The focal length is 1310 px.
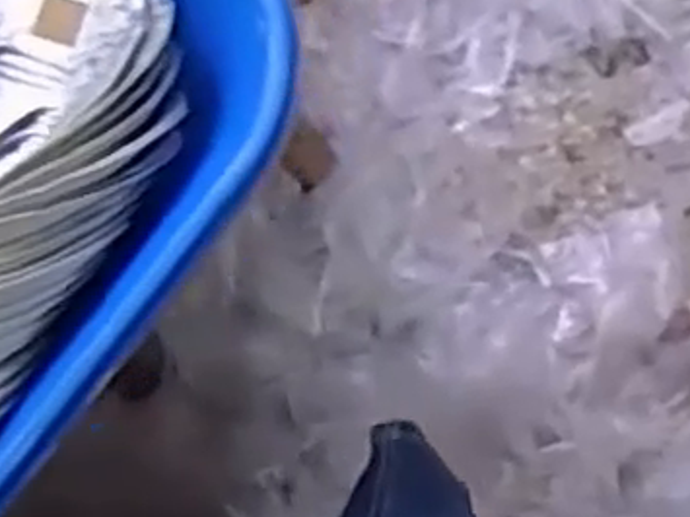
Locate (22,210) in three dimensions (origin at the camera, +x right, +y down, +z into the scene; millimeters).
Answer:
(-175, -25, 730)

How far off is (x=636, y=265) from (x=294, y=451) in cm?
42.2

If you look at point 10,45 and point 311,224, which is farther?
point 311,224

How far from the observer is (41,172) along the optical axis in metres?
0.734

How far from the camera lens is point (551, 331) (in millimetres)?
1395

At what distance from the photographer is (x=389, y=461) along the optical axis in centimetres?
108.9

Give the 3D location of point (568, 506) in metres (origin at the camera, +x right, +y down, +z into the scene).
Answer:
(0.231, 0.255, 1.329)

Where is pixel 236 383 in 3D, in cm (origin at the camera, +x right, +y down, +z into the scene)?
(-10.7, 12.4, 129.2)

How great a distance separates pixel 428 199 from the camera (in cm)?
141.5

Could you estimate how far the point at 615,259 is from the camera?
139.9cm

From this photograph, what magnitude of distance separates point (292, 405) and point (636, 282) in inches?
15.47

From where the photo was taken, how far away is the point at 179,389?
135.0cm

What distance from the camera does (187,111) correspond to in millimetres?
812

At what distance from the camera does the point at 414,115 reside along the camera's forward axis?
146.6cm

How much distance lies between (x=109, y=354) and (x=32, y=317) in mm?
48

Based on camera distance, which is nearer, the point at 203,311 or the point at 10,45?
the point at 10,45

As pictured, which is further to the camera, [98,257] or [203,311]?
[203,311]

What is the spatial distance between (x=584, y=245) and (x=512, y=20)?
0.259m

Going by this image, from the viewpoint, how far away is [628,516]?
4.320 feet

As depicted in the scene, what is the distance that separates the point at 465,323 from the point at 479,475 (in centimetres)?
15.6

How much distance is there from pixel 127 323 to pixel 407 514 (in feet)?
1.098
